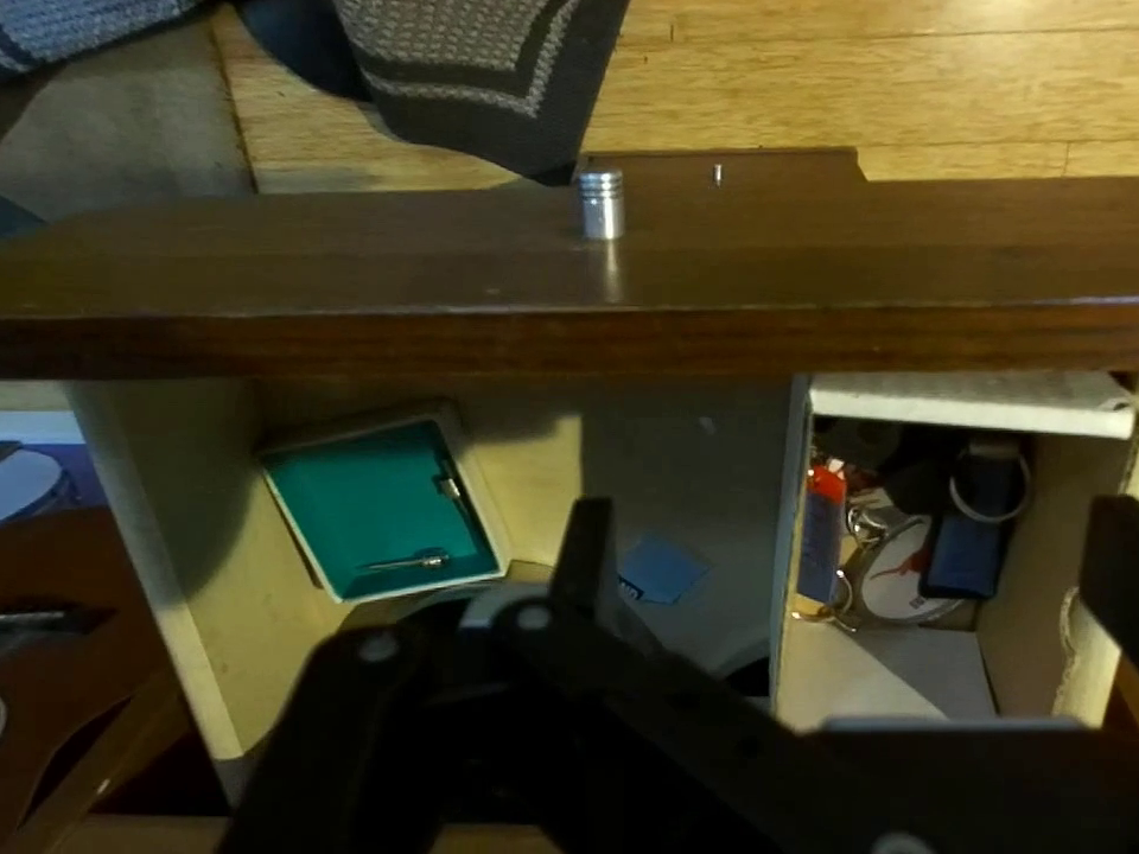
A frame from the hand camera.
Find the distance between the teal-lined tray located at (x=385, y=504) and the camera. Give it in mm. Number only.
328
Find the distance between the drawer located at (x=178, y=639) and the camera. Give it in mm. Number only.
282
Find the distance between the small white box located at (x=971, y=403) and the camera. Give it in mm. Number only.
217
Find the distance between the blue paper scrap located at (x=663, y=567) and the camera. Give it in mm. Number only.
343
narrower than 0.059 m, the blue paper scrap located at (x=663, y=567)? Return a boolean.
true
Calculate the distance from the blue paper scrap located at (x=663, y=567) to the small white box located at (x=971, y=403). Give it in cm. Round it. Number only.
16
